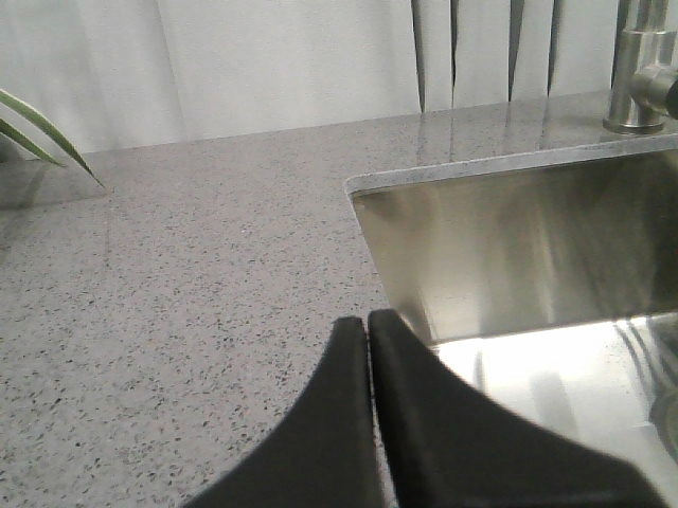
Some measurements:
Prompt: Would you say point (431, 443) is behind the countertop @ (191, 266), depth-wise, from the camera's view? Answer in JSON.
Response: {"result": false}

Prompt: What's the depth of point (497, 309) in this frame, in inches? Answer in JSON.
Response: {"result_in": 21.5}

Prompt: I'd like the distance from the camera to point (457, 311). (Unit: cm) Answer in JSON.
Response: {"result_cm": 54.1}

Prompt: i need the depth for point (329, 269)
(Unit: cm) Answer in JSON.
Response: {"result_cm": 33.3}

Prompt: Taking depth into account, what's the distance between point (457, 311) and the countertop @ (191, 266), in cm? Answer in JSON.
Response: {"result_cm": 29.9}

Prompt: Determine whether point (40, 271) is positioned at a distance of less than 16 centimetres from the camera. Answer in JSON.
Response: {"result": false}

